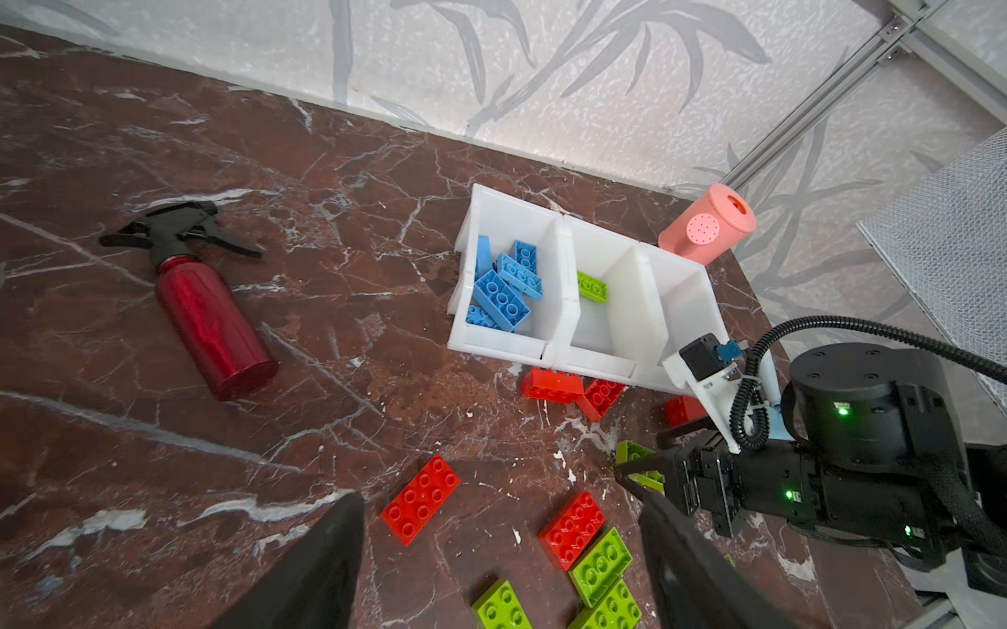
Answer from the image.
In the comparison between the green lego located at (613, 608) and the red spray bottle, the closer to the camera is the red spray bottle.
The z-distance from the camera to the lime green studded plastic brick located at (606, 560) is 0.341 metres.
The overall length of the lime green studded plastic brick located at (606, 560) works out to 0.065 metres.
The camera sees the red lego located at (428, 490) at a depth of 0.304 metres.
